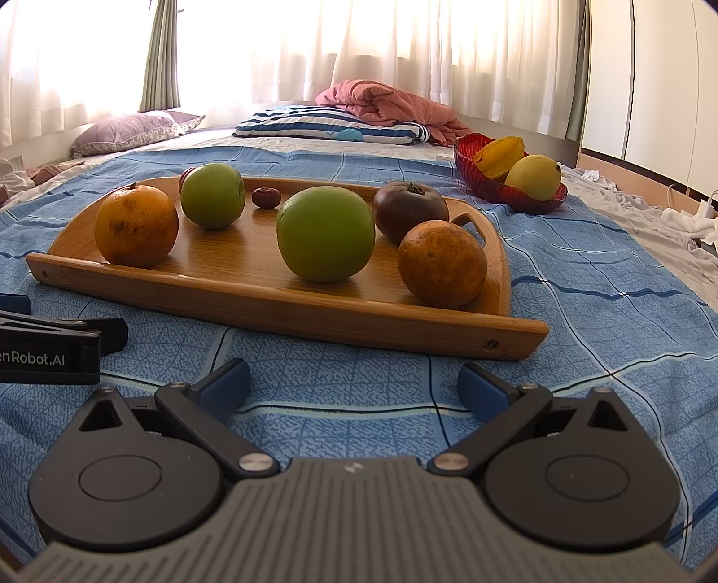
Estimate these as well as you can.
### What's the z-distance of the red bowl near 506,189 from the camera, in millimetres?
448 millimetres

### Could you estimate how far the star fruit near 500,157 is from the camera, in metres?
0.493 metres

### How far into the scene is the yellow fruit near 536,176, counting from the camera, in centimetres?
43.0 centimetres

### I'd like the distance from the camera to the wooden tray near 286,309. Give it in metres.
0.162 metres

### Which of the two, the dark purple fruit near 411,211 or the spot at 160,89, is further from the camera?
the spot at 160,89

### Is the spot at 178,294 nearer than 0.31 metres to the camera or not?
yes

